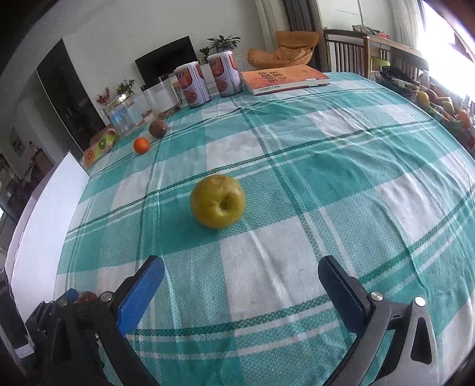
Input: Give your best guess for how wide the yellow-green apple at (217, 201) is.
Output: 4.8 cm
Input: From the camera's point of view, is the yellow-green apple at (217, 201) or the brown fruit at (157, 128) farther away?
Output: the brown fruit
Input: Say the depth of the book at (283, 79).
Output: 35.6 cm
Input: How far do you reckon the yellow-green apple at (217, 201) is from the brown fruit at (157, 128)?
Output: 28.0 cm
